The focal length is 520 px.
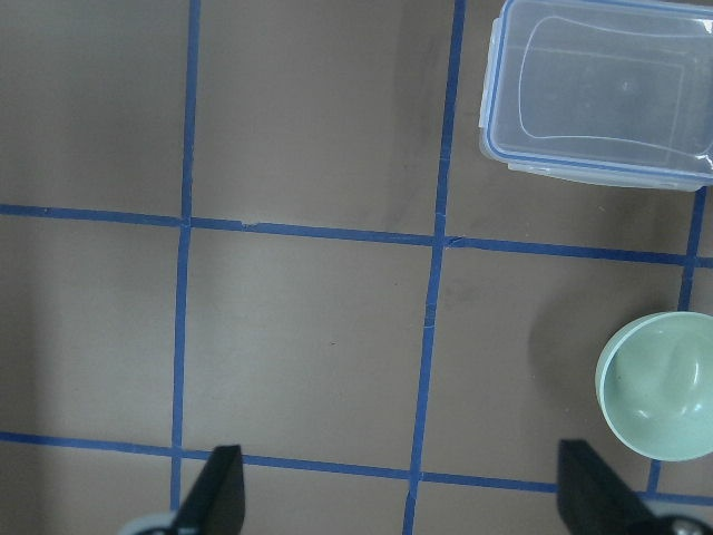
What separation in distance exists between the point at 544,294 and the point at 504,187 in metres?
0.109

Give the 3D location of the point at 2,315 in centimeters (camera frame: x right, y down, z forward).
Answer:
(-36.1, 4.9, 52.3)

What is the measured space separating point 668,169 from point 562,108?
97 millimetres

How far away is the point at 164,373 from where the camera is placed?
523 millimetres

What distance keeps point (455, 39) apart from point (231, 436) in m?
0.440

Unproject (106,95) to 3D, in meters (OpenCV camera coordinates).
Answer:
(-0.239, -0.163, 0.489)

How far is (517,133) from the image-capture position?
0.402 m

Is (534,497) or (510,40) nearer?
(510,40)

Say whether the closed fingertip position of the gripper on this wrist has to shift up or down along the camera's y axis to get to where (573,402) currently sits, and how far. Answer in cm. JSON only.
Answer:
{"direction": "down", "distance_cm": 7.5}

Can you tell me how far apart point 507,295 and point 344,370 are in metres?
0.174

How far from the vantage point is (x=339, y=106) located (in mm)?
480

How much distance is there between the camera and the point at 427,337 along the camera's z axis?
50.5 centimetres

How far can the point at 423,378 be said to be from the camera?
0.511m

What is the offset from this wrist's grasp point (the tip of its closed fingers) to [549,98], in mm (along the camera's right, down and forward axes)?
(136, -188, 240)

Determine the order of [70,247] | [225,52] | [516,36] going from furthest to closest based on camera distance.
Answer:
[70,247] → [225,52] → [516,36]

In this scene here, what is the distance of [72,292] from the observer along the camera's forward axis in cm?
51.6

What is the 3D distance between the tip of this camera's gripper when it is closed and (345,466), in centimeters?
39.5

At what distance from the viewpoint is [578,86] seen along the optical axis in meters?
0.400

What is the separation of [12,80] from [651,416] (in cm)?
68.6

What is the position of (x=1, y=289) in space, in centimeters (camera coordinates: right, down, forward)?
(-36.0, 2.2, 51.9)

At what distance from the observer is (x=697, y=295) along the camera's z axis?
488mm

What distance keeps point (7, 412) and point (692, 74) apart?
708mm

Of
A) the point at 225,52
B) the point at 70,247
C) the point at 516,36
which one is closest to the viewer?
the point at 516,36

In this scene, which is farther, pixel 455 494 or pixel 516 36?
pixel 455 494

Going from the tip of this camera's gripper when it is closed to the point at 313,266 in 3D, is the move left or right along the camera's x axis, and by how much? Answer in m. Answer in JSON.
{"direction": "left", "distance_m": 0.056}

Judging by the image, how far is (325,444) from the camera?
0.525 m

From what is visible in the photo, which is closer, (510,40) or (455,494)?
(510,40)
